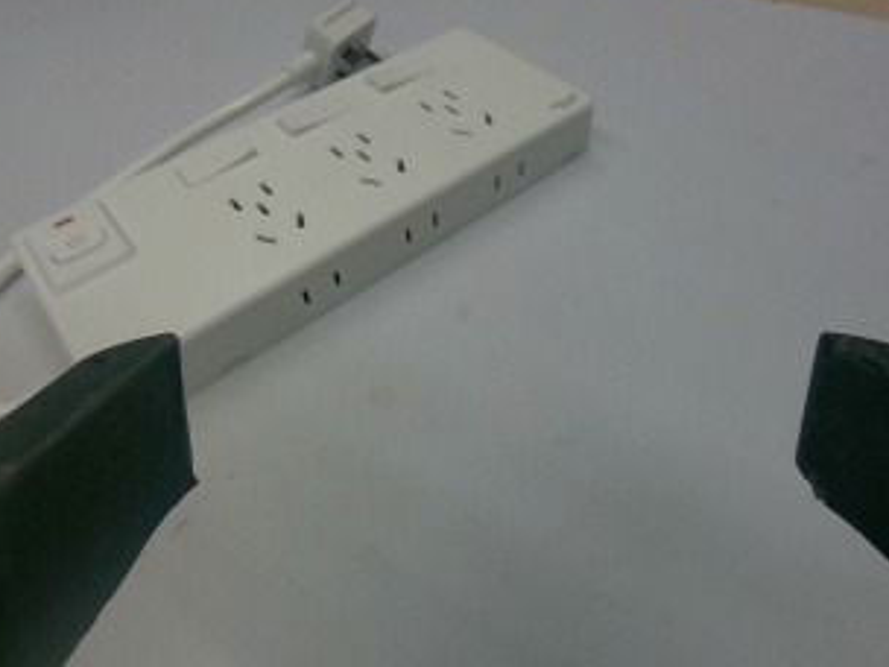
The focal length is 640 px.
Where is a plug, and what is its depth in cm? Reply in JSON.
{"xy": [340, 33], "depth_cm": 28.7}
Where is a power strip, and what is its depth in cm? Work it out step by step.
Location: (241, 235)
Endpoints: (60, 334), (562, 83)
Size in the image = √((562 - 60)² + (334 - 83)²) = 561 px
True size ≈ 20.9 cm
Distance from the camera = focal length × true size / size in the image = 640 × 20.9 / 561 = 23.8 cm
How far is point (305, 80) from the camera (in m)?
0.294
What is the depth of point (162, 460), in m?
0.081
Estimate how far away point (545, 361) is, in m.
0.209
